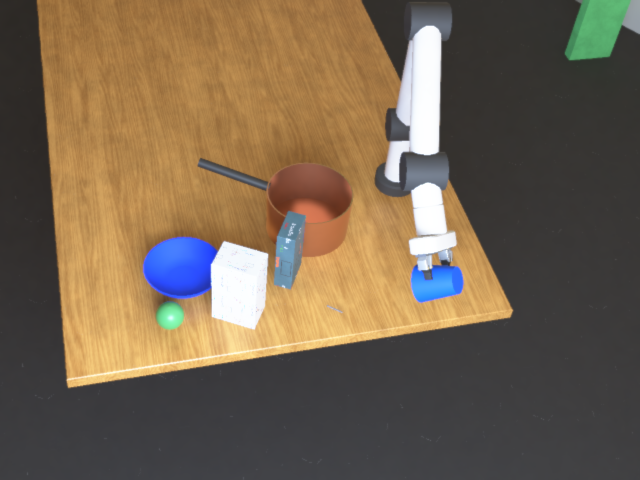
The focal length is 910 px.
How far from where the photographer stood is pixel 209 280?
2011mm

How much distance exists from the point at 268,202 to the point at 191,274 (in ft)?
0.779

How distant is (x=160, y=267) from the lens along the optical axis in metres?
2.026

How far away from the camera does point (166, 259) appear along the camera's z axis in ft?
6.691

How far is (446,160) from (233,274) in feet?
1.594

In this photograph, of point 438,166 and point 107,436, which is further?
point 107,436

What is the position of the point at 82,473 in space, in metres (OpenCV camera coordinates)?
(-0.624, 0.613, 2.380)

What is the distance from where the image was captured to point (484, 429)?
257.0 cm

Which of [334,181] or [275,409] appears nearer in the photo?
[334,181]

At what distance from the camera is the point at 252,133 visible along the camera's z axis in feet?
7.791

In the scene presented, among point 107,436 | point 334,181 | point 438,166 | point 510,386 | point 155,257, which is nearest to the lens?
point 438,166

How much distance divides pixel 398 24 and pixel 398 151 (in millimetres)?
1880

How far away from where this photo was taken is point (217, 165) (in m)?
2.082

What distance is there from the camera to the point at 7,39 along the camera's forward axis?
11.840ft

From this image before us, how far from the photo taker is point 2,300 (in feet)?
8.985

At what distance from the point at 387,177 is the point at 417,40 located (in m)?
0.443

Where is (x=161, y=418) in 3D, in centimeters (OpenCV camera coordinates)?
(-43.9, 49.4, 251.0)
